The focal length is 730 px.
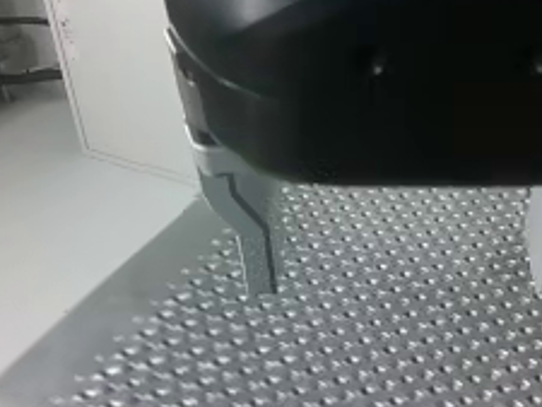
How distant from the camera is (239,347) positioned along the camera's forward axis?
50.6cm

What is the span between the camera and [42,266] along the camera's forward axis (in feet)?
5.532

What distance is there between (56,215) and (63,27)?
44.7 centimetres

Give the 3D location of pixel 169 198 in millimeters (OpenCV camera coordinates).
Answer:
(-251, -11, 1880)

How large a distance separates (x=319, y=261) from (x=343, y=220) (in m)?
0.058

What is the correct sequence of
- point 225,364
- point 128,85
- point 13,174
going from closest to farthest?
point 225,364
point 128,85
point 13,174

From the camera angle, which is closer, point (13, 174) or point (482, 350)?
point (482, 350)

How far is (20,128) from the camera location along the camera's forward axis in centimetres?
219.5

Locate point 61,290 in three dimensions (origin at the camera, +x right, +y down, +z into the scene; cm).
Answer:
(-44.2, 18.6, 161.6)

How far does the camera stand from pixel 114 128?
1.944 m

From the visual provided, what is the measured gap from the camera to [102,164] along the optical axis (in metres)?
2.023

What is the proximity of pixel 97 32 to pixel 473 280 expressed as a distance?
4.688 feet

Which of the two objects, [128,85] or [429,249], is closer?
[429,249]

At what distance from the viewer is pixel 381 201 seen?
2.096 feet

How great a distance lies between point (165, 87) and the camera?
1764 mm

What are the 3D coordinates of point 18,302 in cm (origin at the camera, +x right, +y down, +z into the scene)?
(-52.4, 20.8, 159.8)

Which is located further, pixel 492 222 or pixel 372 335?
pixel 492 222

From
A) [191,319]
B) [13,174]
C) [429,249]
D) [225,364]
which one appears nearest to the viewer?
[225,364]

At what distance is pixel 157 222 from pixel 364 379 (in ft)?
4.480

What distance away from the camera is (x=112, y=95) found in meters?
1.874

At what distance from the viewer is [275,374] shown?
1.586 ft

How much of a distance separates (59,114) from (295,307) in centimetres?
186.7

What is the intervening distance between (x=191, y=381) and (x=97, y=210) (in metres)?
1.416
